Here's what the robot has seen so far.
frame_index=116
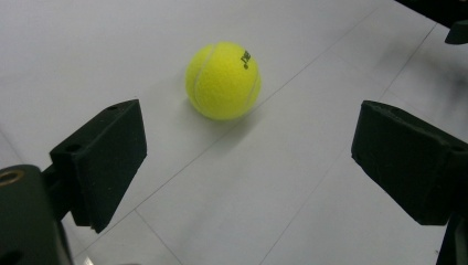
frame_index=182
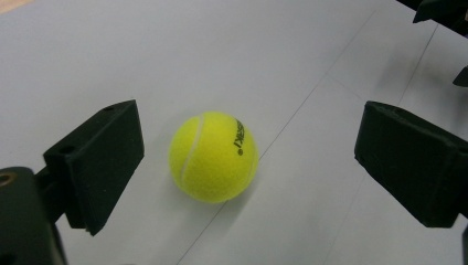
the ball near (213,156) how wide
6.2 centimeters
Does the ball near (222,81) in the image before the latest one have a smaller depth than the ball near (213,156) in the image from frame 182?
no
